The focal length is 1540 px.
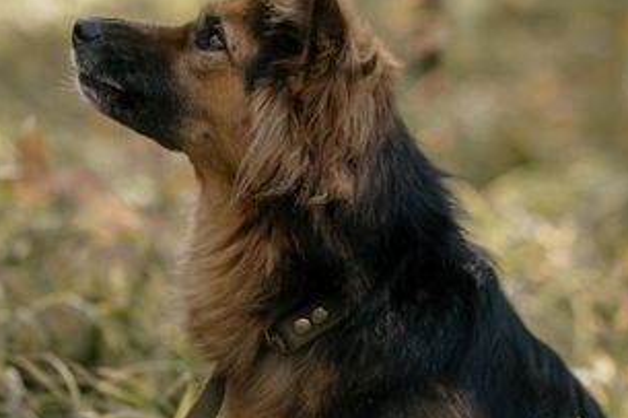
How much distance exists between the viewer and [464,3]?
16513 millimetres

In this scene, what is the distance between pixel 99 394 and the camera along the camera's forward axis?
4612 millimetres

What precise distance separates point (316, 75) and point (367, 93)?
12cm

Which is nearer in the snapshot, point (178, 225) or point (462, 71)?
point (178, 225)

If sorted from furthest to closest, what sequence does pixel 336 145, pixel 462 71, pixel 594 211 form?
1. pixel 462 71
2. pixel 594 211
3. pixel 336 145

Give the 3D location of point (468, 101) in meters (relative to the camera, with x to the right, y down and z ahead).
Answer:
(1.14, -0.79, 11.34)

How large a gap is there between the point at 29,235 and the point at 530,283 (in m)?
1.97

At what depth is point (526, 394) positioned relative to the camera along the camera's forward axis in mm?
3451

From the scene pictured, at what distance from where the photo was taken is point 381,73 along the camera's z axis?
11.3 ft

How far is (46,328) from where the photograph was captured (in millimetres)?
4784

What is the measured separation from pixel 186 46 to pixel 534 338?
107 cm

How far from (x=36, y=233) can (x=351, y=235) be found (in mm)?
2314

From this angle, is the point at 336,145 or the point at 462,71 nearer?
the point at 336,145

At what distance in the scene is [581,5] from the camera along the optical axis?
16.4 meters

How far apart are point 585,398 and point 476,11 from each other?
1273cm

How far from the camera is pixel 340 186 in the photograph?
131 inches

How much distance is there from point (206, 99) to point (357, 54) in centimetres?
37

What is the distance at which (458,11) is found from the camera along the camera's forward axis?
16.0 m

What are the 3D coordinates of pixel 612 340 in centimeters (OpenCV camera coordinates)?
(115, 51, 592)

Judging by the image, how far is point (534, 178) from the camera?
30.7ft

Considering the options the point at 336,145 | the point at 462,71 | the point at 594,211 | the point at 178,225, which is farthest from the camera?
the point at 462,71

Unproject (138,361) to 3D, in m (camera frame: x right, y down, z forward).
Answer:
(-0.55, 0.48, 4.83)

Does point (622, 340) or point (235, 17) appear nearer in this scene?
point (235, 17)
